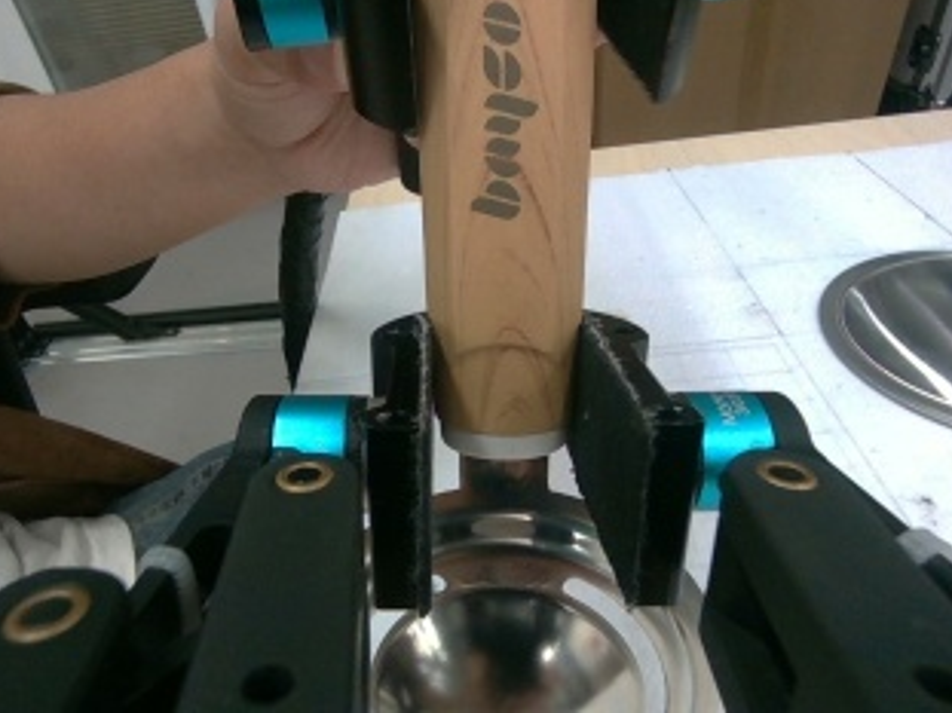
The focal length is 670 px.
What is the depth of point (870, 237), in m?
0.388
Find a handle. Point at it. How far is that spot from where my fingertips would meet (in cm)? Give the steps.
Where the fingertips would meet: at (486, 384), depth: about 11.2 cm
Handle: at (503, 29), depth: about 8.8 cm
Forward = object depth - fingertip depth = 8.8 - 11.2 = -2.4 cm
Right of the fingertips: about 0.0 cm
Down from the fingertips: about -4.9 cm
Straight-line distance = sqrt(forward^2 + right^2 + down^2) = sqrt((-2.4)^2 + 0.0^2 + (-4.9)^2) = 5.5 cm
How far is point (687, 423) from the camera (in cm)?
7.1
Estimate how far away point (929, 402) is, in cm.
28.0
